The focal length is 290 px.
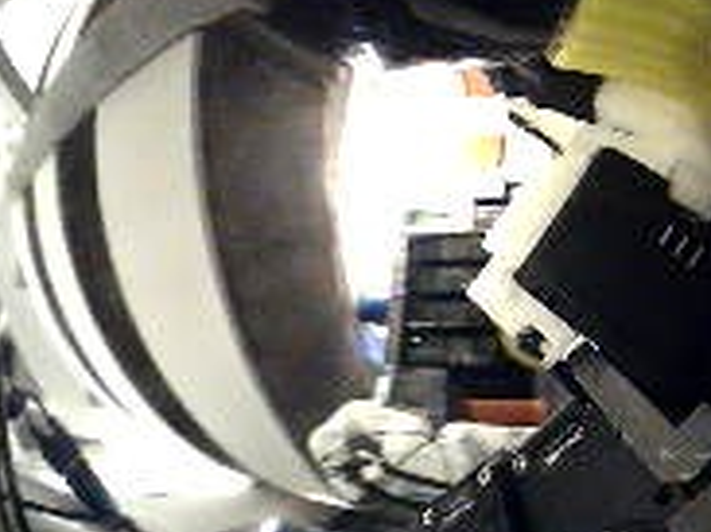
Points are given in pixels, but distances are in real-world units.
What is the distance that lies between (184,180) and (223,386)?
5.452 ft

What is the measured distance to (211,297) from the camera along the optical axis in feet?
6.160

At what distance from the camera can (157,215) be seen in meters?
1.776

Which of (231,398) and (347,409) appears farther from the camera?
(231,398)

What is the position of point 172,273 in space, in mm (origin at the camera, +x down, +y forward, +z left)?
(44, 1925, 1280)

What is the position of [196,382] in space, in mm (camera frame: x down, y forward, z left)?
(1037, 2474, 1497)

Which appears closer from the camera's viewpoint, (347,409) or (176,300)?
(347,409)

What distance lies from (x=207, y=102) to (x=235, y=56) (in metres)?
0.441

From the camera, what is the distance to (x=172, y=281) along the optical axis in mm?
1960

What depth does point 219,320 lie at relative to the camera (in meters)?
1.945

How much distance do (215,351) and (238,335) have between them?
34.0 cm

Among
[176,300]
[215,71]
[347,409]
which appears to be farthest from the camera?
[176,300]

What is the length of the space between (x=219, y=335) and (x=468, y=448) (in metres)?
1.928

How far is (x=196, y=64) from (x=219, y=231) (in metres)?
1.026

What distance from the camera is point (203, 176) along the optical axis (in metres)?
1.651

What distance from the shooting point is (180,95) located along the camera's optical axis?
1.452 m

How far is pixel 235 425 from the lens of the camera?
2639 mm

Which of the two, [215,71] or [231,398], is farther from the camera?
[231,398]

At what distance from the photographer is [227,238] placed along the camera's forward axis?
187.5cm

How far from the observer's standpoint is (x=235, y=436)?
2.791 meters

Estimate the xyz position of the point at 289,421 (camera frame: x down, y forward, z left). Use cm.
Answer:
(137.3, 245.5, 63.3)

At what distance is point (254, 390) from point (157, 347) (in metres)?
1.109

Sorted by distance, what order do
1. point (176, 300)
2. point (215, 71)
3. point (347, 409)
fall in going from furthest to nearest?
point (176, 300) → point (215, 71) → point (347, 409)
